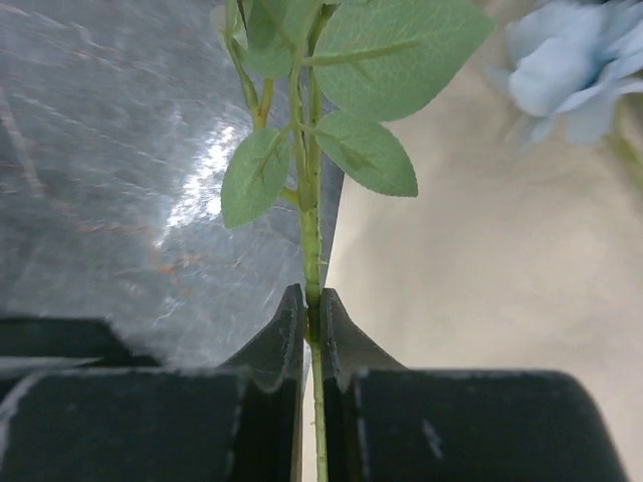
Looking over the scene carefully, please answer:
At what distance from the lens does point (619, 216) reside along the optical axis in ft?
0.65

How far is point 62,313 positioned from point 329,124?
0.20 meters

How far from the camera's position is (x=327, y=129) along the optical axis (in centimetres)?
12.1

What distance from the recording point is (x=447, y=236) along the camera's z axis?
206mm

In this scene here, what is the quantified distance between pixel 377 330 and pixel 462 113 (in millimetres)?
123

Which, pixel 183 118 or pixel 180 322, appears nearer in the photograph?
pixel 183 118

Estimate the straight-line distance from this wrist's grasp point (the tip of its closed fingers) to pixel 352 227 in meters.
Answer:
0.07

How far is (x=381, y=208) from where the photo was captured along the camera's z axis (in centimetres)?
20.5

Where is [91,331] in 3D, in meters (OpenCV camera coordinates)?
(-0.133, 0.053, 0.228)

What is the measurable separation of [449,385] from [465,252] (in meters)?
0.19

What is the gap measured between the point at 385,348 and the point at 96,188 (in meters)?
0.18

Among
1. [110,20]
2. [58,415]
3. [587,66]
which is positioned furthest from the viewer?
[110,20]

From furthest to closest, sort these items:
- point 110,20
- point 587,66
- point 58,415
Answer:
point 110,20, point 587,66, point 58,415

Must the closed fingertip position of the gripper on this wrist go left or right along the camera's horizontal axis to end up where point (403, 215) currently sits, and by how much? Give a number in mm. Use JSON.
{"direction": "right", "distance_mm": 46}

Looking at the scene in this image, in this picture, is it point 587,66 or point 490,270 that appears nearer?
point 587,66

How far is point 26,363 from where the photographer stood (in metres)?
0.24

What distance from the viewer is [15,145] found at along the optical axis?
21.0cm

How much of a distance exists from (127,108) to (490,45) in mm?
185

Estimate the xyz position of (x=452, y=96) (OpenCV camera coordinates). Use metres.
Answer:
(0.066, -0.072, 0.193)

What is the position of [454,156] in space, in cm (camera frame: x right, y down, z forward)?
(6.8, -4.3, 19.8)

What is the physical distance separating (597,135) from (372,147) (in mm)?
96

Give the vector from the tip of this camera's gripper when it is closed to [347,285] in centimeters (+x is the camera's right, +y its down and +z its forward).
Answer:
(1.7, 0.3, 6.6)

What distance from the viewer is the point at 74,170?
21.2 cm

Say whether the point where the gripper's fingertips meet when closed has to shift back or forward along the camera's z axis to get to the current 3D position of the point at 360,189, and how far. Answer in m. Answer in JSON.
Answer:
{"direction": "forward", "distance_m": 0.055}

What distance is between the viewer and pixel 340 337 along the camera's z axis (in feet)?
0.31

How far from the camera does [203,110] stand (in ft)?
0.66
